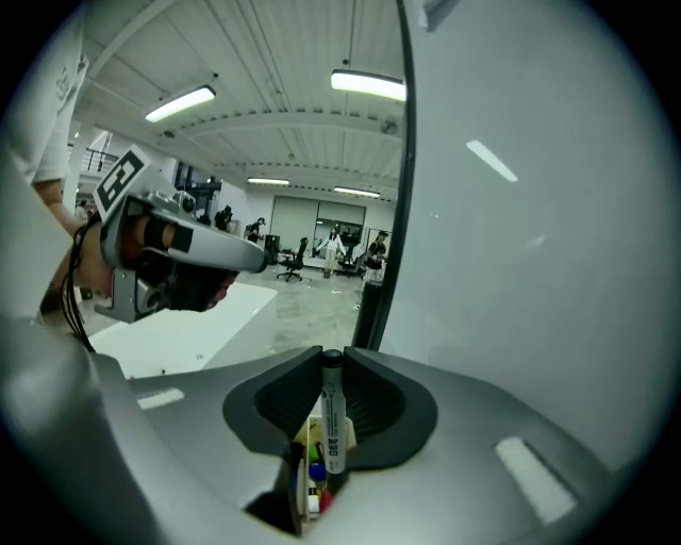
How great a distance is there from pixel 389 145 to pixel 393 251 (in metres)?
3.06

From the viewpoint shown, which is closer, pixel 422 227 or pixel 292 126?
pixel 422 227

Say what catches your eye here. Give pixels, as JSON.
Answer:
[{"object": "marker", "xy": [332, 419]}]

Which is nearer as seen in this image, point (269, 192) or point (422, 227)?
point (422, 227)

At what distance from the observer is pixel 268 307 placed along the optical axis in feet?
4.63

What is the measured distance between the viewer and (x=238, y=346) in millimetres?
898

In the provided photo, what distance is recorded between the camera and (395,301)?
0.399 ft

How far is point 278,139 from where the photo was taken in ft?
7.73

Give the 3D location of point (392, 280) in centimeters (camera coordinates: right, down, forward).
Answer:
(4.4, 0.9, 12.7)

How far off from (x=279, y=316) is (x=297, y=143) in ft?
9.95

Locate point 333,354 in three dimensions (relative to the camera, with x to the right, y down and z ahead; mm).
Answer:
(-3, 59, 102)

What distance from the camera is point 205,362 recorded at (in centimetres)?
58.5

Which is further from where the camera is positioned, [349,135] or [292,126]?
[349,135]

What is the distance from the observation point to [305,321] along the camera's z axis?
2.21m

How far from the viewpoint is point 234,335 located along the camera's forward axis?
84.5 cm

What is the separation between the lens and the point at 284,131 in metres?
2.10

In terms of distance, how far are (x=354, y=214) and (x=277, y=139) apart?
8.493 feet

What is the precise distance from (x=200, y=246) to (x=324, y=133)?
118.25 inches
